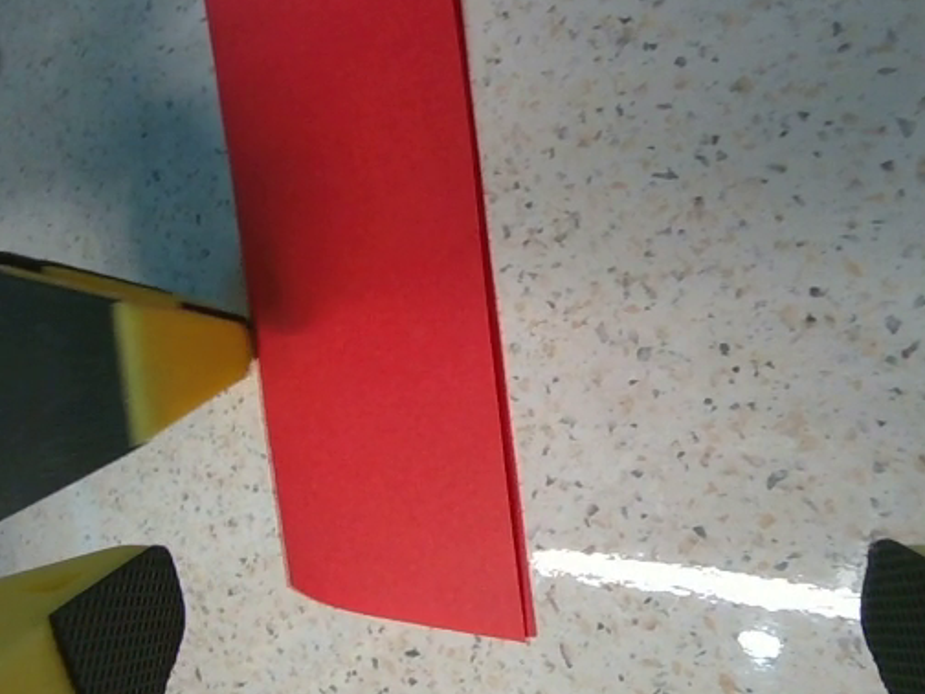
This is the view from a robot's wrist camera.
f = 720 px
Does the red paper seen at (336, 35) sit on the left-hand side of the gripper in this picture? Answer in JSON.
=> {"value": true}
